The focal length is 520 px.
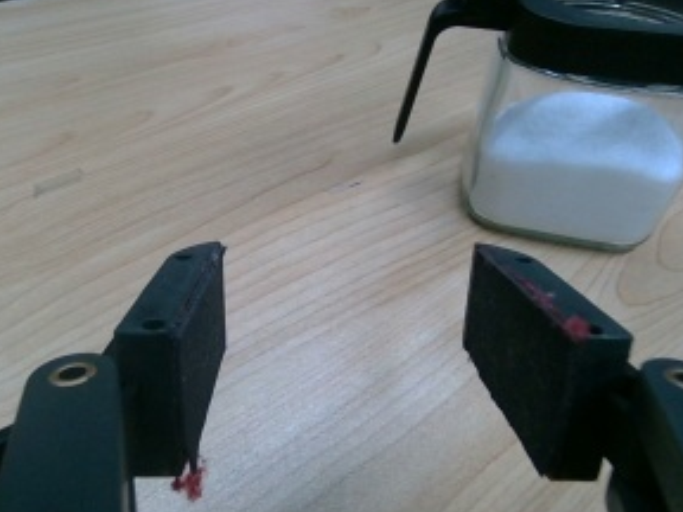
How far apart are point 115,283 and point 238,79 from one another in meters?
0.17

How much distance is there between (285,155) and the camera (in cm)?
24.3

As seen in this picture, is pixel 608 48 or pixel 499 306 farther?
pixel 608 48

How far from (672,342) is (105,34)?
0.37m

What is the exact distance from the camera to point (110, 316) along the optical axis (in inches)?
6.50

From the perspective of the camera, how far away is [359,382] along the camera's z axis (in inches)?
6.10

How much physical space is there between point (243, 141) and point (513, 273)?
0.616ft

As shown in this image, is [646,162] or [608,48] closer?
[608,48]

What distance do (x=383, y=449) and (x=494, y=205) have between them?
10.8 cm

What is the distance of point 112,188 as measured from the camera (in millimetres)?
216

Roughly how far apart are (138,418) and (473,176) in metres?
0.17

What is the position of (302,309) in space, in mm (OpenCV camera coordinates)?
(-14, 18, 174)

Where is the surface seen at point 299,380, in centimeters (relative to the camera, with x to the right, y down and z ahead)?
(-1.3, 3.7, 15.4)

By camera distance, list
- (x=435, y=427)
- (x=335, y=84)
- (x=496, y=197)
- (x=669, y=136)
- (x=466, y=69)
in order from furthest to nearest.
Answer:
1. (x=466, y=69)
2. (x=335, y=84)
3. (x=496, y=197)
4. (x=669, y=136)
5. (x=435, y=427)

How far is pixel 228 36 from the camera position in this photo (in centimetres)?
34.8

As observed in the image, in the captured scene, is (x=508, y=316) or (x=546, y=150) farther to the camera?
(x=546, y=150)

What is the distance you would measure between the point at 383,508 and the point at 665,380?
0.274 ft

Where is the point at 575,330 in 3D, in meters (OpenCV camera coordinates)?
(0.031, 0.010, 0.073)

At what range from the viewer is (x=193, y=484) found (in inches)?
5.01

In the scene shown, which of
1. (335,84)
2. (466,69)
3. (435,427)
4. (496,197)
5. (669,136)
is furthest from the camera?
(466,69)

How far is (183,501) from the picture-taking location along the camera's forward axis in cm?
12.5

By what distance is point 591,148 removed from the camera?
7.13 inches

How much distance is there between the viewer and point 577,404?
0.07m
